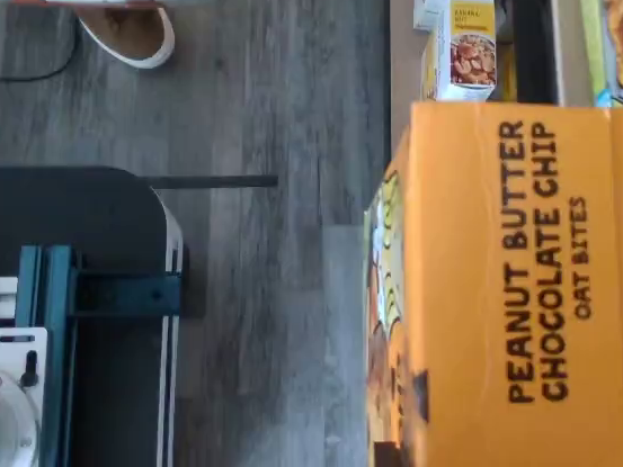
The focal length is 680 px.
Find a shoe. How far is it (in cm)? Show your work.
Pixel: (138, 36)
Edge pixels: (91, 38), (174, 38)
Apparent span = 174 − 91 = 83 px
Physical span ≈ 12.2 cm
Depth = focal length × physical span ÷ apparent span = 680 × 12.2 ÷ 83 = 100.0 cm
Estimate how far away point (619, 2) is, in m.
0.312
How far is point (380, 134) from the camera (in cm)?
110.8
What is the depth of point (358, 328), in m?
1.026
